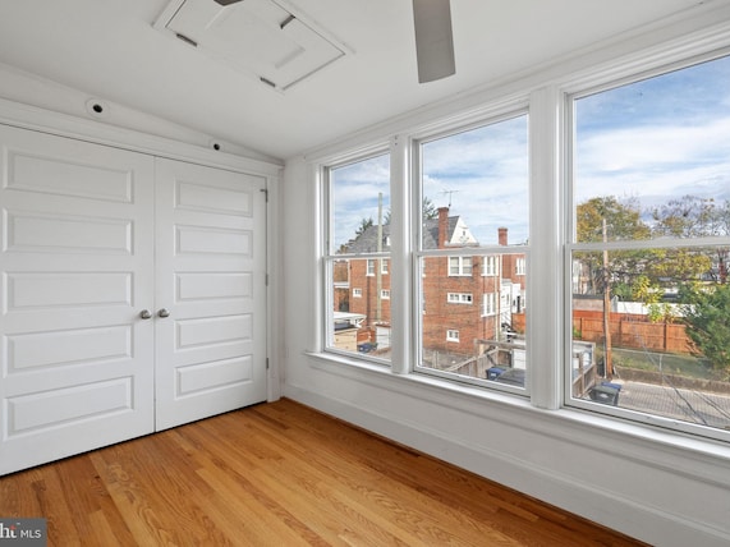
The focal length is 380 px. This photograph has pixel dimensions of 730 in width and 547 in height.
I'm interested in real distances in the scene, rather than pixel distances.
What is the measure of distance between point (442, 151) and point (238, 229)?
188 centimetres

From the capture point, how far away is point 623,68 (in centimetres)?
183

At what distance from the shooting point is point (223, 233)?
10.7ft

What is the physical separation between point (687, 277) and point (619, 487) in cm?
103

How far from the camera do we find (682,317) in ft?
5.74

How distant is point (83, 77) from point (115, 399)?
85.6 inches

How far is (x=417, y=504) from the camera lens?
2026 mm

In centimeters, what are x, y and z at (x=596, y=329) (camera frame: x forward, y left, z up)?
(200, -122, -29)

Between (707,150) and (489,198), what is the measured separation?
3.36 ft

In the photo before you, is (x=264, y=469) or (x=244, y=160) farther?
(x=244, y=160)

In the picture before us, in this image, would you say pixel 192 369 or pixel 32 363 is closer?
pixel 32 363

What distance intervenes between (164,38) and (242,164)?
4.49ft

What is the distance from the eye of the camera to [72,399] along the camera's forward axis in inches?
101

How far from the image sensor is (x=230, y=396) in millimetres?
3350

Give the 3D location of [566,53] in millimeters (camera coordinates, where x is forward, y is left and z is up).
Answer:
(1914, -1022, 1117)

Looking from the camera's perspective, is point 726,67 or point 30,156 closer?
point 726,67

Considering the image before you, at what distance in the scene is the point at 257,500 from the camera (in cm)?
209

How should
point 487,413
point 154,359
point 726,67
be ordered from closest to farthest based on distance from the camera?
point 726,67 → point 487,413 → point 154,359

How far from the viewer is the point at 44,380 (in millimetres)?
2456

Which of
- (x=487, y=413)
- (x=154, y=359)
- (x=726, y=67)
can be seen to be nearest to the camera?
(x=726, y=67)

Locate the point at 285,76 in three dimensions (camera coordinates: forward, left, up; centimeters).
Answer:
(232, 48, 121)

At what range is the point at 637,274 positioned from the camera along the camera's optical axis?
1871 millimetres

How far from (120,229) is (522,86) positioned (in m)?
2.80
